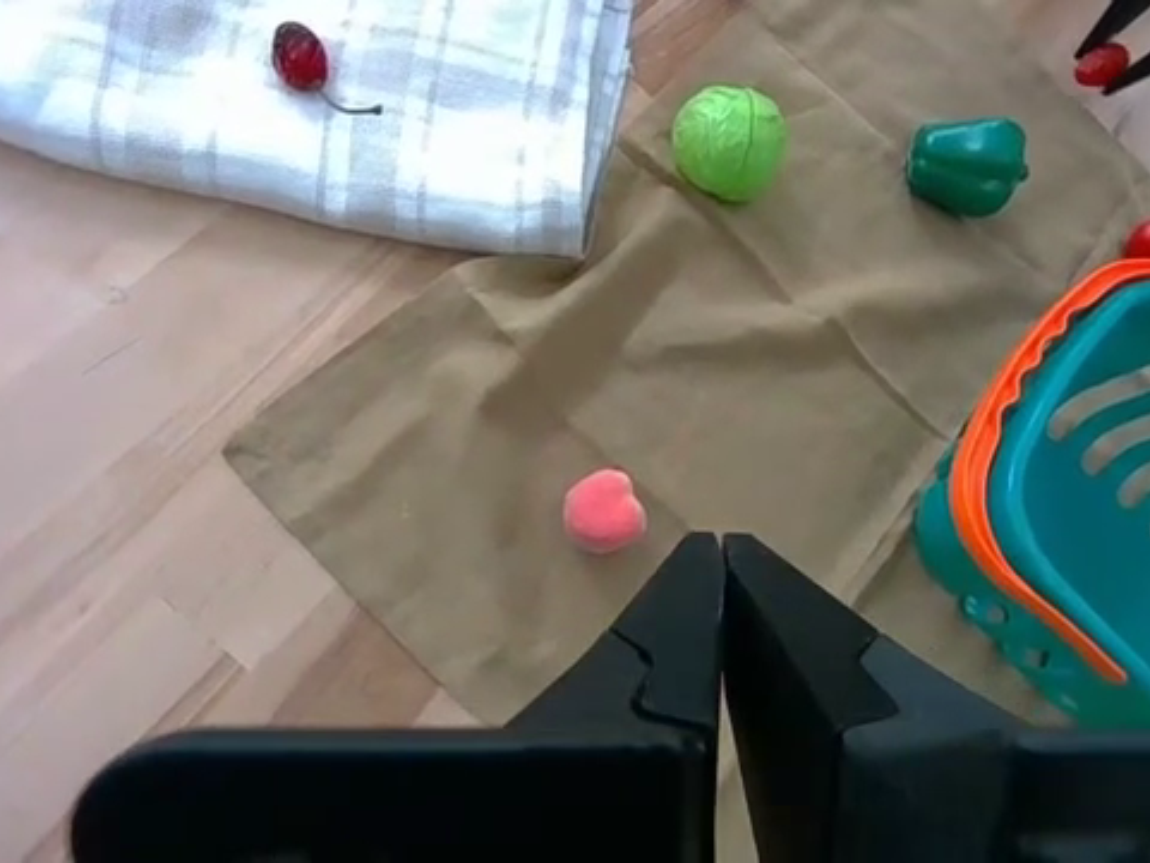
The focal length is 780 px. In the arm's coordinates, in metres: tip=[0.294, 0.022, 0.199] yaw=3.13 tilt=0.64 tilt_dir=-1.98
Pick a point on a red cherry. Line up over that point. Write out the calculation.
Red cherry: at (303, 68)
Where the gripper would land: (541, 607)
Gap right in the picture ≈ -0.103 m
Gap up in the picture ≈ 0.201 m
Picture right, in the arm's axes = (cos(yaw), sin(yaw)) = (cos(3.13), sin(3.13)) = (-1.000, 0.012)
Picture up, in the arm's axes = (-sin(yaw), cos(yaw)) = (-0.012, -1.000)
Move = gap right · picture right + gap up · picture up = -0.103 · (-1.000, 0.012) + 0.201 · (-0.012, -1.000) = (0.101, -0.202) m
Goal = tip + move = (0.294, 0.022) + (0.101, -0.202) = (0.395, -0.180) m
Length of the move = √(0.101² + (-0.202)²) = 0.226 m
Already lined up (within 0.02 m)? 0.226 ≥ 0.02, so no
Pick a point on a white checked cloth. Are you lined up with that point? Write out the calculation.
White checked cloth: at (120, 85)
Where the gripper would land: (541, 607)
Gap right in the picture ≈ -0.164 m
Gap up in the picture ≈ 0.185 m
Picture right, in the arm's axes = (cos(yaw), sin(yaw)) = (cos(3.13), sin(3.13)) = (-1.000, 0.012)
Picture up, in the arm's axes = (-sin(yaw), cos(yaw)) = (-0.012, -1.000)
Move = gap right · picture right + gap up · picture up = -0.164 · (-1.000, 0.012) + 0.185 · (-0.012, -1.000) = (0.162, -0.187) m
Goal = tip + move = (0.294, 0.022) + (0.162, -0.187) = (0.456, -0.165) m
Length of the move = √(0.162² + (-0.187)²) = 0.247 m
Lined up (within 0.02 m)? 0.247 ≥ 0.02, so no
